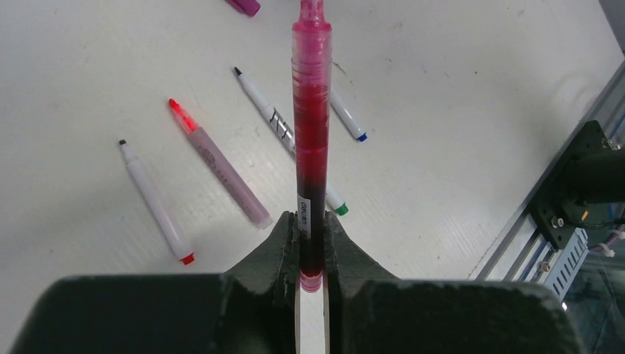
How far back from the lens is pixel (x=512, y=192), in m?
around 0.355 m
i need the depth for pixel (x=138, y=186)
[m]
around 0.199 m
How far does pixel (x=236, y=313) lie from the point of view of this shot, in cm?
around 4.5 cm
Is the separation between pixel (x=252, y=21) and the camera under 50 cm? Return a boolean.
true
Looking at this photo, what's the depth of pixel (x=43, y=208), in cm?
around 17.8 cm
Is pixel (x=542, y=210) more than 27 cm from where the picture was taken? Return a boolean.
true
